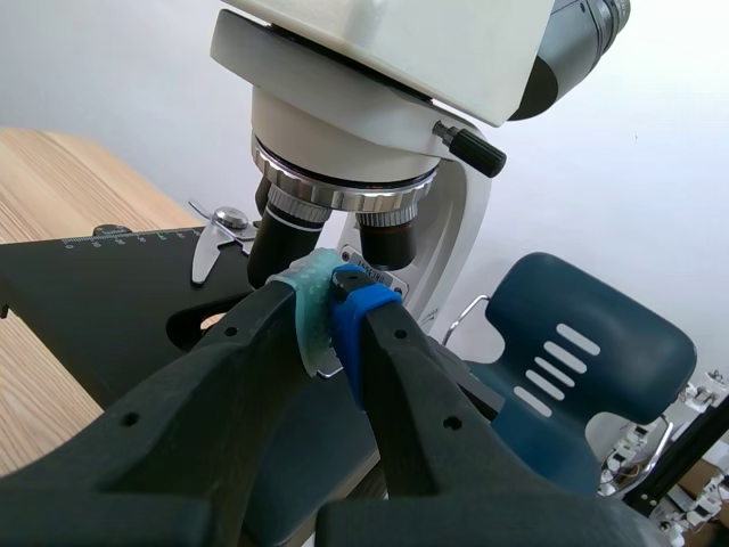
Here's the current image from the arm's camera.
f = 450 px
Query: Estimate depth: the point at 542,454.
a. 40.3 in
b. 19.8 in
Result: a
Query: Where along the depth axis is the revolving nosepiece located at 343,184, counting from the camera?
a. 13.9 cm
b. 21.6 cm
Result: a
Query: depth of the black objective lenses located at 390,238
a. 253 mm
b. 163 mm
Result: b
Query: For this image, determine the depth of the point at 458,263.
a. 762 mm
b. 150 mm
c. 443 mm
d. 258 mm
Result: d
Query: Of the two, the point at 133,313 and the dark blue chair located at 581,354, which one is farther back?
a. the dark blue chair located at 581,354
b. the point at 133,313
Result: a
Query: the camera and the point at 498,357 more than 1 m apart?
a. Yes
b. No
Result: a
